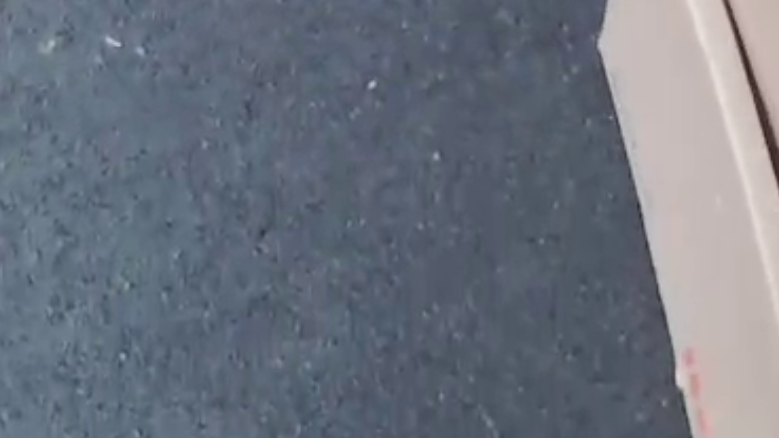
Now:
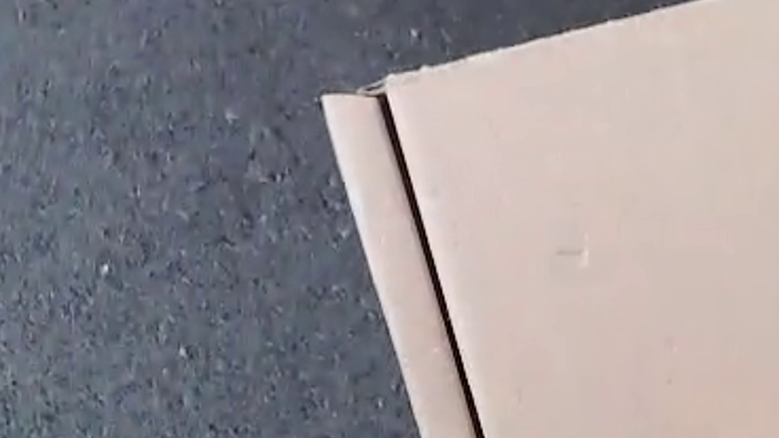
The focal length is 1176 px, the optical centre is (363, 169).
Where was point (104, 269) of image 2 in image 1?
[371, 84]
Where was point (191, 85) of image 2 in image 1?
out of view
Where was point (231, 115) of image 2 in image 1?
out of view
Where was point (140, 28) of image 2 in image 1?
out of view
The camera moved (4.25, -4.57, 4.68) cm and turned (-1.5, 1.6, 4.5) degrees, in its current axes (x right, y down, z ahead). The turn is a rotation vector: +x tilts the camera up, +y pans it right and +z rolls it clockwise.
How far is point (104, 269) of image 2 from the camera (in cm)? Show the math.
In image 1: (371, 84)
Lens distortion: small
With the camera's turn undone = (371, 84) rotated by (1.5, -1.6, -4.5) degrees = (330, 54)
Parallax in x = 330 − 104 = 226 px
Pixels from centre = 330 − 363 = -33 px
Depth = (focal length × move right − pixels from centre × move ahead) ÷ parallax = (1176 × 4.25 − (-33) × 4.68) ÷ 226 = (4998 − (-154.44)) ÷ 226 = 5152.44 ÷ 226 = 22.8 cm
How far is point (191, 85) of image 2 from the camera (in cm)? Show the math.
In image 1: out of view, so can't triangulate
Estimated depth ≈ 22.8 cm
